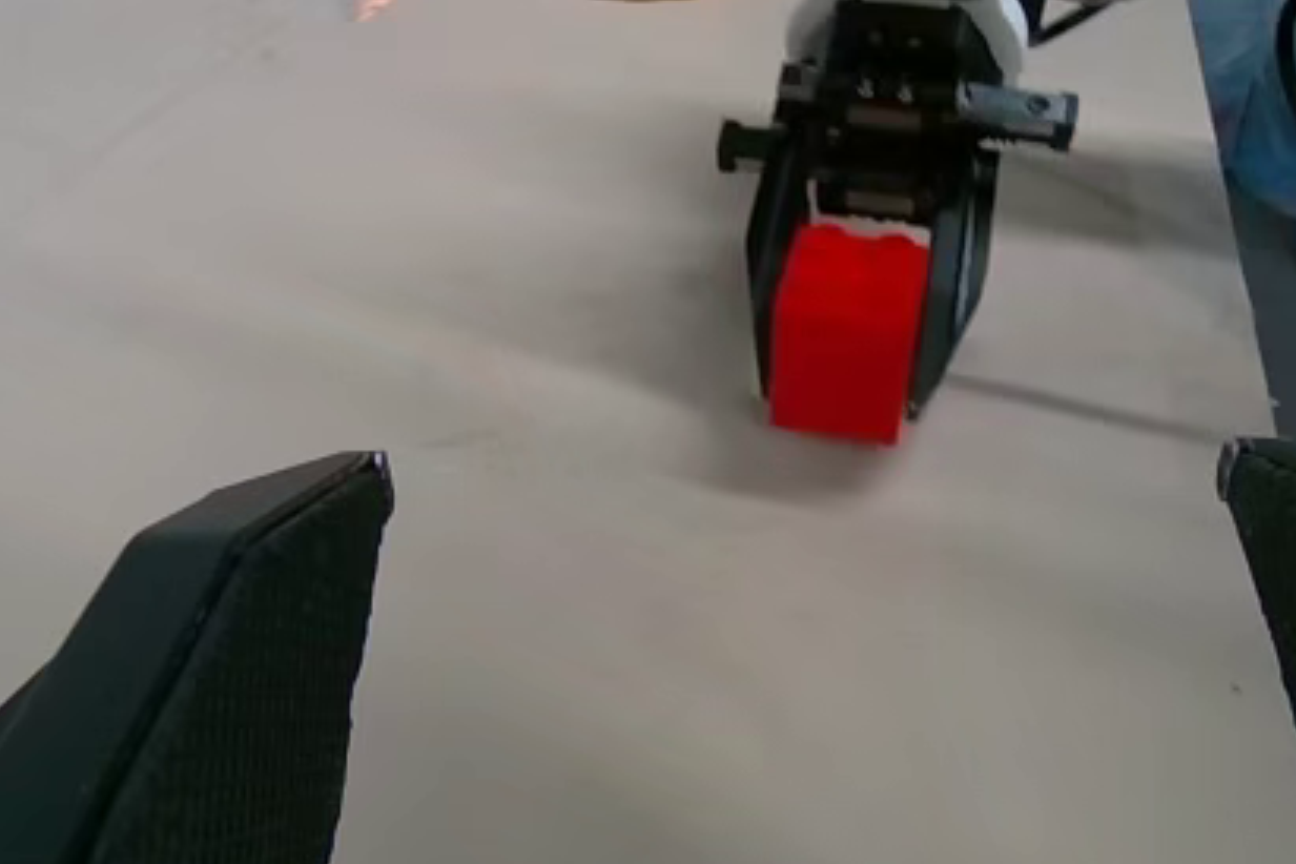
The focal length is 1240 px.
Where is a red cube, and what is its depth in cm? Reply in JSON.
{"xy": [843, 329], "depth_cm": 27.3}
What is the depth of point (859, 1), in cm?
30.9
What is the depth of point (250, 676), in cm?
7.2
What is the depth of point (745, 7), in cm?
56.9
